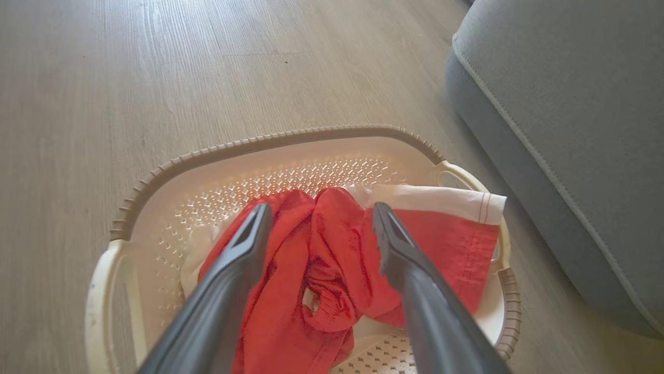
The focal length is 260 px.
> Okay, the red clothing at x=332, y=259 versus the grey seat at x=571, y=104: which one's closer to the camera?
red clothing
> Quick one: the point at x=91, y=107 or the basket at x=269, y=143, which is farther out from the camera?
point at x=91, y=107
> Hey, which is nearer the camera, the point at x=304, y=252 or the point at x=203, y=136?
point at x=304, y=252
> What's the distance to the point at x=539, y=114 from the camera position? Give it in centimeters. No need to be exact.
35
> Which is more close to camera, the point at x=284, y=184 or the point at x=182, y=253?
point at x=182, y=253
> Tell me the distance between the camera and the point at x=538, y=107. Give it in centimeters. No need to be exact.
35
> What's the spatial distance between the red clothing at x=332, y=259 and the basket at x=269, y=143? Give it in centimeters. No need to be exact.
13
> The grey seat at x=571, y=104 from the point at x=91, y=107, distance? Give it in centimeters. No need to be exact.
66
